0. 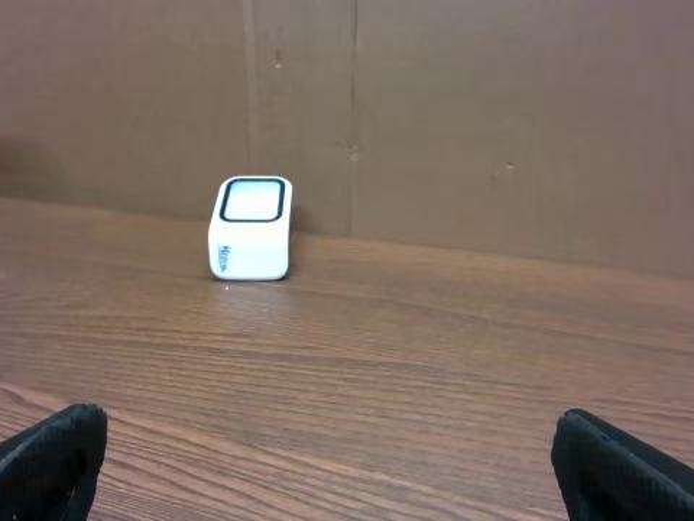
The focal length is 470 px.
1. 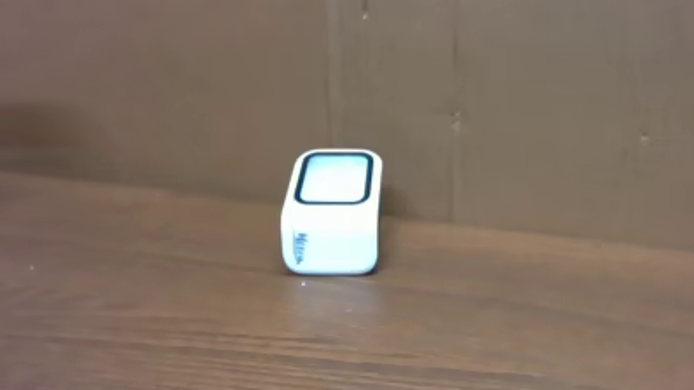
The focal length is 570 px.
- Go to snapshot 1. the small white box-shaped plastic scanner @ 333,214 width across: 92 millimeters
